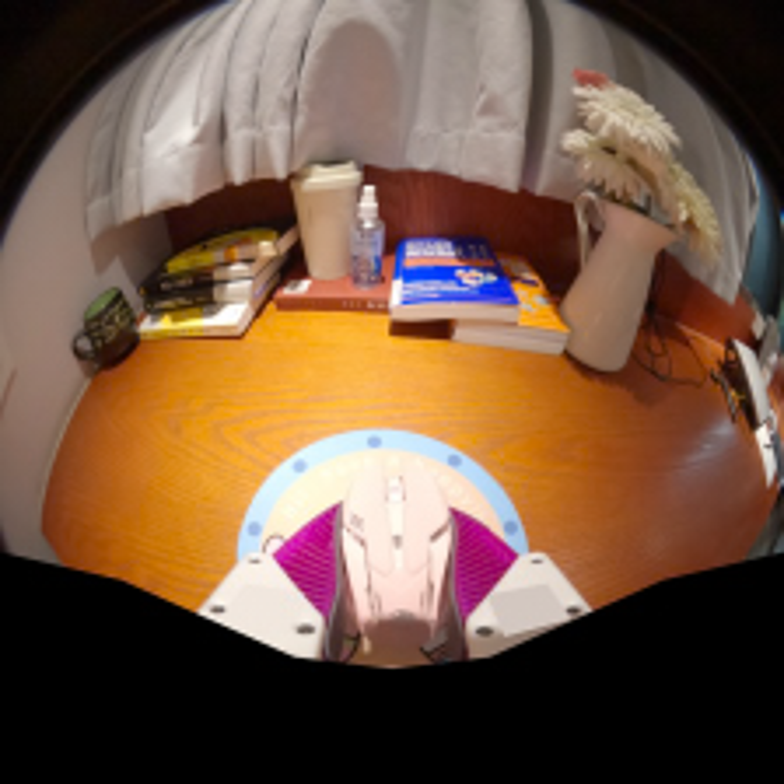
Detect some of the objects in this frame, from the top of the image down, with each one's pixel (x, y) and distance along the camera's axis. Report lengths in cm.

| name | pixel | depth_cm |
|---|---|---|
| white paper cup | [323, 194] | 30.0 |
| clear spray bottle | [369, 232] | 32.8 |
| yellow book | [239, 246] | 33.7 |
| blue book | [435, 278] | 35.8 |
| red book | [295, 292] | 38.3 |
| white pitcher vase | [603, 309] | 29.3 |
| yellow book | [537, 309] | 35.2 |
| orange book | [540, 327] | 32.9 |
| round blue mat | [295, 467] | 24.2 |

